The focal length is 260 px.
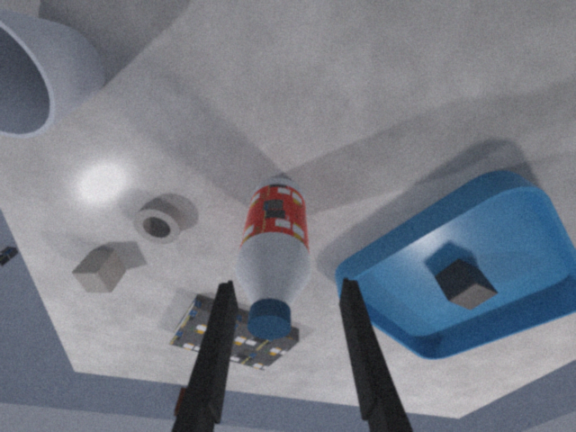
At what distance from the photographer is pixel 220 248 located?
35.1 centimetres

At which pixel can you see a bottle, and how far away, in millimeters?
[274, 256], 193 millimeters

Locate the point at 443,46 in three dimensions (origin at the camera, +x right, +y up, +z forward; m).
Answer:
(0.129, 0.141, 0.214)

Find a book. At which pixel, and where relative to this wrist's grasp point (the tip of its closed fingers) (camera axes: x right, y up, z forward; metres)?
(243,340), offset (-0.077, -0.185, 0.342)

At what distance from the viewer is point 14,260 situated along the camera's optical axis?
5.676 ft

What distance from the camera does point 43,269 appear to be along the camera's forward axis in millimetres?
379

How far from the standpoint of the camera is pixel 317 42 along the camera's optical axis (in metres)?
0.213

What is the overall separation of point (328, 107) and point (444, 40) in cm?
10.5

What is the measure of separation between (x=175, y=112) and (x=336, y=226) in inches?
8.58

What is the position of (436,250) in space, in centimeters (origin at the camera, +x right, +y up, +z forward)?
(19.9, -4.7, 34.6)

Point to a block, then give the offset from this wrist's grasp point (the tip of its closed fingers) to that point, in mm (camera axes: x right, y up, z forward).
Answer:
[100, 271], offset (-238, -39, 222)

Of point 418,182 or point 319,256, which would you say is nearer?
point 418,182

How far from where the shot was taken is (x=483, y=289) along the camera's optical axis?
1.068ft

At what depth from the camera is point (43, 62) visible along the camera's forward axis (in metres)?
0.159

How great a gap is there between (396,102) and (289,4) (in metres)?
0.122

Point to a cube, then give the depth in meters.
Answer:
(464, 284), 0.330 meters

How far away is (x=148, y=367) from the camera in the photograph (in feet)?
1.844

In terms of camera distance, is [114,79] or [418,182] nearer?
[114,79]

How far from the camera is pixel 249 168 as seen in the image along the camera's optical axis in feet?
0.921

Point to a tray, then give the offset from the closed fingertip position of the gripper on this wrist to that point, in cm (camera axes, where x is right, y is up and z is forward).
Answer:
[483, 240], offset (25.4, -0.1, 23.1)

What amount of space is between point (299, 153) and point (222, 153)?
8.0 cm

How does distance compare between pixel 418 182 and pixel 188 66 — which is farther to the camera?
pixel 418 182
